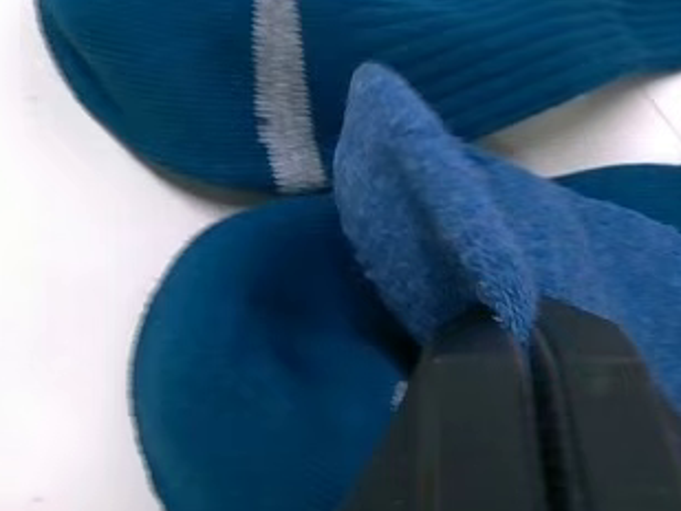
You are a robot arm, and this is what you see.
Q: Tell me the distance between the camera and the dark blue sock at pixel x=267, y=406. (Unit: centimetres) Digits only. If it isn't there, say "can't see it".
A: 11.6
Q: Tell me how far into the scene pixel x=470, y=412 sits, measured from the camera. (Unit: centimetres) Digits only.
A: 7.0
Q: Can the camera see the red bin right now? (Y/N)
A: N
